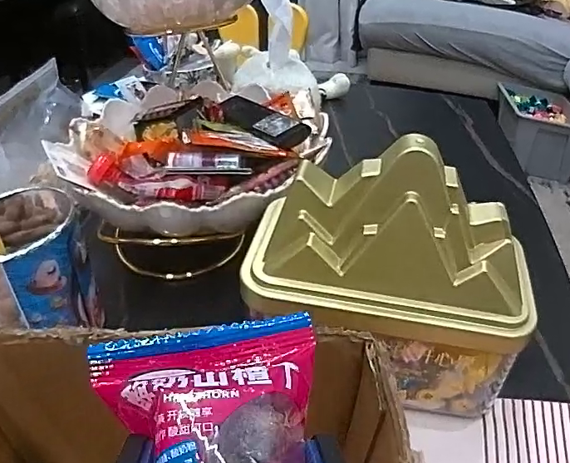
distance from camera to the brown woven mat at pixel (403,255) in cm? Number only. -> not in frame
depth of the spot at pixel (355,121)
Use cm. Number only. -> 81.7
Where in the image can you see the dark coffee table? -> (455,129)
